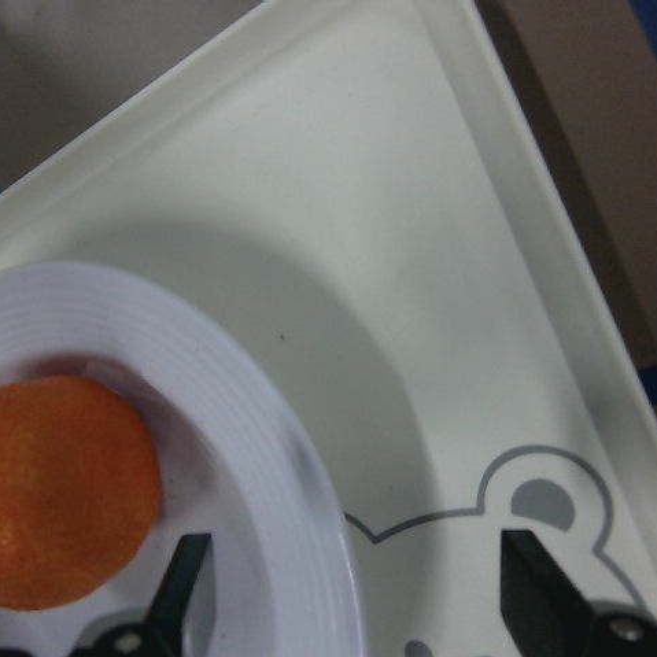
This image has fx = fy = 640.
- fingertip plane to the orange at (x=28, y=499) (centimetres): 2.1
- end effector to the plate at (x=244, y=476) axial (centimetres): 4.2
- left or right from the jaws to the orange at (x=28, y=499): left
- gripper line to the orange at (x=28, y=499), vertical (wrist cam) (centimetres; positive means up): +0.7
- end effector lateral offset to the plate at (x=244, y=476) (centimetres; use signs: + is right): -3.2
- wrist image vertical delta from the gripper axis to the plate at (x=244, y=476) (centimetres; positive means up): +0.7
